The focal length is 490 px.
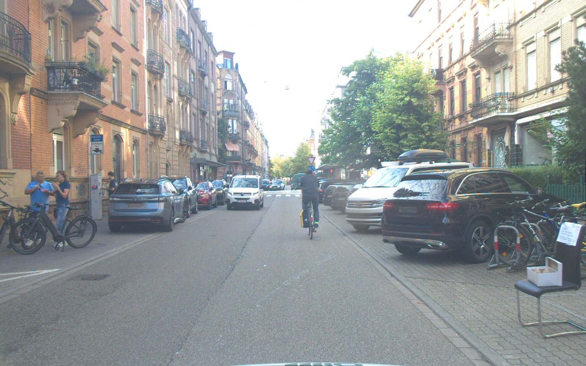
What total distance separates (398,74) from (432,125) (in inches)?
151

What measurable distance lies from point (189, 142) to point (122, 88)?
14.3 meters

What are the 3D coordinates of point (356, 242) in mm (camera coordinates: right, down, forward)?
(1503, 1504, 12541)

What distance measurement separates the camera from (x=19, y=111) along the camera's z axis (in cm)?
1439

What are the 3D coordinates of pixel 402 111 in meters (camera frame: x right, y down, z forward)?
(6.80, -4.26, 32.15)

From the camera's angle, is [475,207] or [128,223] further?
[128,223]

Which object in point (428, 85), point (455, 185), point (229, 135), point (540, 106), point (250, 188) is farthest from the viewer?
point (229, 135)

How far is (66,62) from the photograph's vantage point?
18.2m

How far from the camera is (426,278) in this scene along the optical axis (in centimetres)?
771

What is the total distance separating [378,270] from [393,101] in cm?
2457

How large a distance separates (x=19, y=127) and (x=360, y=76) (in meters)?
33.4

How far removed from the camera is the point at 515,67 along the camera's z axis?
2546 cm

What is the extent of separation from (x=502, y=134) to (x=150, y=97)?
20.8 meters

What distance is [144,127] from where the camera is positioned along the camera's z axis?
91.5ft

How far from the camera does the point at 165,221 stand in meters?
14.2

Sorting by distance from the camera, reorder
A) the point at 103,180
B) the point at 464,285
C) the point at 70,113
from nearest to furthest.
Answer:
the point at 464,285 < the point at 70,113 < the point at 103,180

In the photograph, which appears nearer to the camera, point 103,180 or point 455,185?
point 455,185

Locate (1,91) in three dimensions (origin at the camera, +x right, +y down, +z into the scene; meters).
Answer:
(-8.17, -2.32, 13.61)

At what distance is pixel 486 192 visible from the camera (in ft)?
26.9

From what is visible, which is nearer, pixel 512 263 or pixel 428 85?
pixel 512 263

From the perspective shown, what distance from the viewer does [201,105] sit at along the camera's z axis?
4742 cm

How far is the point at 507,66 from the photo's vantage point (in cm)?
2664

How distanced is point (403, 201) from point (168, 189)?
24.9ft
